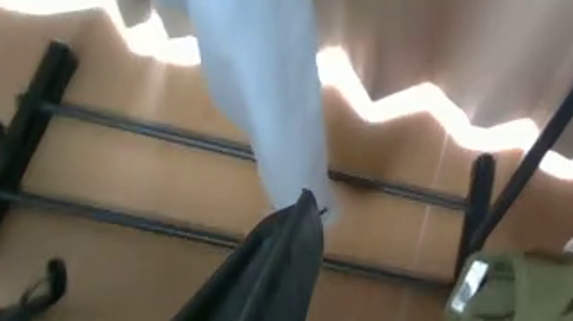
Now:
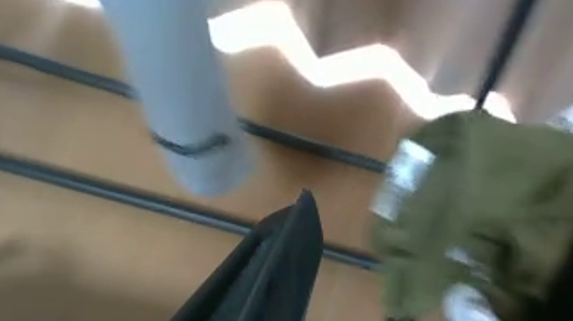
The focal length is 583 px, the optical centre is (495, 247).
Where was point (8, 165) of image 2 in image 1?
[139, 221]
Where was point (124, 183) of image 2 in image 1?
[228, 228]
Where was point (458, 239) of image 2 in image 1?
out of view
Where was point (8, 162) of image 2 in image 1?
[139, 218]
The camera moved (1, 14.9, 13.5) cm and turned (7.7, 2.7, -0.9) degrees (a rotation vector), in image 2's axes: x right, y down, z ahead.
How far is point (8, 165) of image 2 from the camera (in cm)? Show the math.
Match in image 1: (139, 221)
Lens distortion: too large to triangulate
Estimated depth ≈ 61.9 cm
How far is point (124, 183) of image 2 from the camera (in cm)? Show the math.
Match in image 1: (228, 228)
Lens distortion: small
Corrected for the turn = (228, 228) rotated by (-7.7, -2.7, 0.9) degrees = (192, 303)
Disparity in y = 303 - 183 = 120 px
Pixels from centre = 303 - 247 = 56 px
Depth = (focal length · move down - pixels from centre · move ahead) / disparity = (583 · 14.9 - 56 · 13.5) / 120 = (8686.7 - 756) / 120 = 7930.7 / 120 = 66.1 cm
